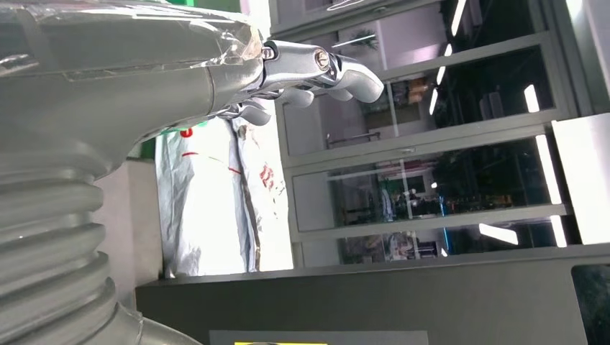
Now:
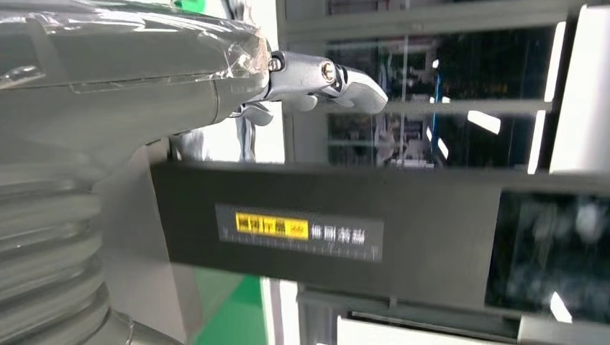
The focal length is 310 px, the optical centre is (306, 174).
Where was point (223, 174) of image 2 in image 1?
[221, 288]
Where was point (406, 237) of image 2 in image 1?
out of view
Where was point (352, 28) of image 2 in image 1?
[350, 158]
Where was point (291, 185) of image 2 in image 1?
[303, 294]
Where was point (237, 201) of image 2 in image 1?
[236, 326]
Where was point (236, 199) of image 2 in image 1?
[236, 320]
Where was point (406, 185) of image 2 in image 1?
[446, 276]
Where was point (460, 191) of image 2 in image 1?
[517, 276]
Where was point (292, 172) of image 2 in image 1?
[305, 275]
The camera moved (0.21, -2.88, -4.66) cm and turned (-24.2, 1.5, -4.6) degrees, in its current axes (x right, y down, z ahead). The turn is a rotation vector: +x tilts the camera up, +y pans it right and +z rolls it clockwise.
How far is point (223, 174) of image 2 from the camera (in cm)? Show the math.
Match in image 1: (221, 288)
Lens distortion: small
Corrected for the turn = (221, 288) rotated by (24.2, -1.5, 4.6) degrees = (214, 146)
Shift in y = 146 − 174 = -28 px
Pixels from centre = 146 − 174 = -28 px
Depth = (focal length × move down − pixels from centre × move ahead) ÷ shift = (310 × (-2.88) − (-28) × (-4.66)) ÷ (-28) = (-892.8 − 130.48) ÷ (-28) = -1023.28 ÷ (-28) = 36.5 cm
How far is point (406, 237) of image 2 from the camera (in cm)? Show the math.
Match in image 1: out of view, so can't triangulate
Depth ≈ 32.2 cm
